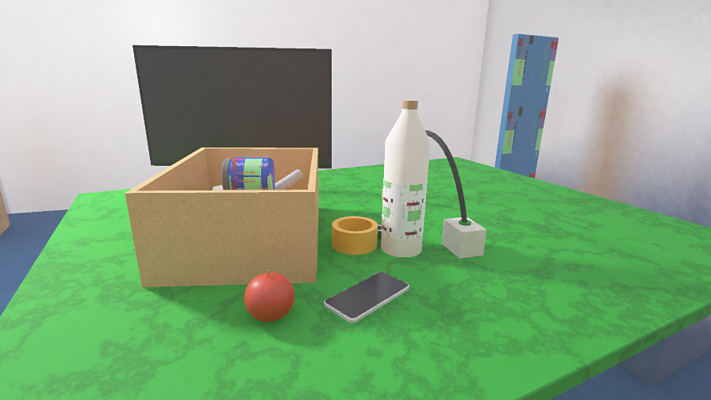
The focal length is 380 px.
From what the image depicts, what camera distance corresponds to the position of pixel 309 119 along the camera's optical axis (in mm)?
1117

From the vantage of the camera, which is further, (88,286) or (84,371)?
(88,286)

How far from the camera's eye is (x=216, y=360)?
0.49 meters

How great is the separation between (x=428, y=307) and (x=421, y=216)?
0.693ft

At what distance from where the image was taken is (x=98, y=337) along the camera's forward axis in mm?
524

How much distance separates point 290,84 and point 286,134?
0.476ft

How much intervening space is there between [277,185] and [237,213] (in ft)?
0.78

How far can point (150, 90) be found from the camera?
108.9cm

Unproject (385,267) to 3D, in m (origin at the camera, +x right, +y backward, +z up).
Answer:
(0.058, -0.734, -0.131)

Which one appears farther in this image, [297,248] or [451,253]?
[451,253]

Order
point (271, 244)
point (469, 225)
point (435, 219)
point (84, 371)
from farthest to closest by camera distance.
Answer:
1. point (435, 219)
2. point (469, 225)
3. point (271, 244)
4. point (84, 371)

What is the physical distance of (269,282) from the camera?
545mm

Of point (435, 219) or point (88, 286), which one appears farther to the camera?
point (435, 219)

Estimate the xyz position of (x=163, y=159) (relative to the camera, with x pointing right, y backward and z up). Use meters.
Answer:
(-0.590, -1.153, 0.123)

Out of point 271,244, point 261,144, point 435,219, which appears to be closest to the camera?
point 271,244

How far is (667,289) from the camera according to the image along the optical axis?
0.68m

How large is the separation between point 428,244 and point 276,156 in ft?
1.48

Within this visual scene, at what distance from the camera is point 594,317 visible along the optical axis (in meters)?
0.59

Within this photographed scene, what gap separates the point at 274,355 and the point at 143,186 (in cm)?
36.8

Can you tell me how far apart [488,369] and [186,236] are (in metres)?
0.50

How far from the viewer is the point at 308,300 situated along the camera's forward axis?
62.1cm

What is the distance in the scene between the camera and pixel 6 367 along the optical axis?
46.9 cm

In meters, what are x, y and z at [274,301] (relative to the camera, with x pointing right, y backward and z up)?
(-0.115, -0.534, -0.144)
